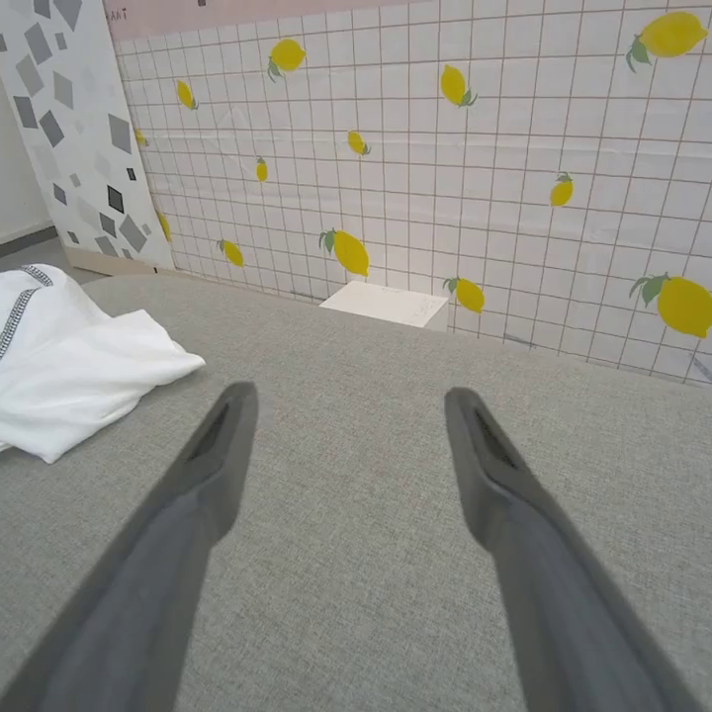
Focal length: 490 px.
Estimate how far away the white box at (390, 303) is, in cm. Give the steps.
True size: about 23.0 cm
Endpoints: (335, 293), (447, 315)
Apparent size = sqrt((447 - 335)^2 + (315 - 293)^2) = 114 px
Depth = focal length * true size / apparent size = 490 * 23.0 / 114 = 98.9 cm
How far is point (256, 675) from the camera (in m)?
0.18
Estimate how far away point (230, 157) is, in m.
1.05
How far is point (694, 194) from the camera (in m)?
0.64
